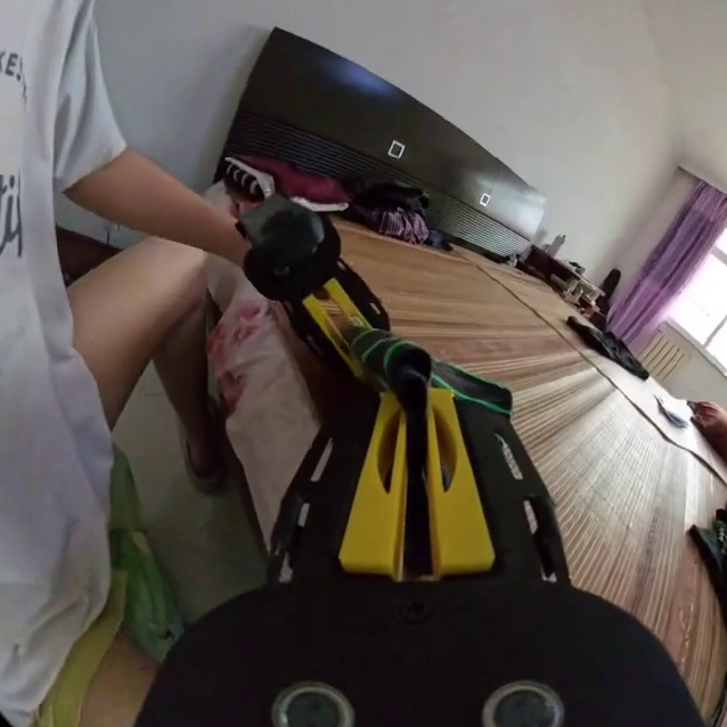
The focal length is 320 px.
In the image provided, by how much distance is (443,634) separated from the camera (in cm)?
4.0

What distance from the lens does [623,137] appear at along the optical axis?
1.87 metres

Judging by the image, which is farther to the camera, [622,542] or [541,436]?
[541,436]

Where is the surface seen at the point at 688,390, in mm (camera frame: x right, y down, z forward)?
(4149, 397, 2741)

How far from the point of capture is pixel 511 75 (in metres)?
1.28

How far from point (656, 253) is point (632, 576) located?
4741 millimetres

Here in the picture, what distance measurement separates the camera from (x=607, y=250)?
3093 millimetres

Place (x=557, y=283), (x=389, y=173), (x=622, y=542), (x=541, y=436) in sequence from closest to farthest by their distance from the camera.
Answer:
(x=622, y=542) → (x=541, y=436) → (x=389, y=173) → (x=557, y=283)

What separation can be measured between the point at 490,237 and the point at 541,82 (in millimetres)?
1166

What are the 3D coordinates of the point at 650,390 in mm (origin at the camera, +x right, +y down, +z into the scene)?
(1375, 145, 1149)

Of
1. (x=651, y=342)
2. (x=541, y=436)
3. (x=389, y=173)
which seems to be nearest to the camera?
(x=541, y=436)

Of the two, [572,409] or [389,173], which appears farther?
[389,173]

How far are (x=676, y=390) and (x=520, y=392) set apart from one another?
170.05 inches

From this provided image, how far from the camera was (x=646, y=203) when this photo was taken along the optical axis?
108.11 inches

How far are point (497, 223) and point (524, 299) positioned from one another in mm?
993

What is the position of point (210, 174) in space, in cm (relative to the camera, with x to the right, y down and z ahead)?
(-70.8, -81.0, 120.6)

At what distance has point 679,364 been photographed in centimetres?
284.8

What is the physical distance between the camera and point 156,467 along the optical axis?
80.3 centimetres

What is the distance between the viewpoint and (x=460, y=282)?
108.7 cm

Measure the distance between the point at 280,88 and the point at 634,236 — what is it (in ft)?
15.31

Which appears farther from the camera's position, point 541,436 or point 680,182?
point 680,182

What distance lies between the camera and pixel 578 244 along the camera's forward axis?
273.2 centimetres

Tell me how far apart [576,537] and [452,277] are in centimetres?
92.5
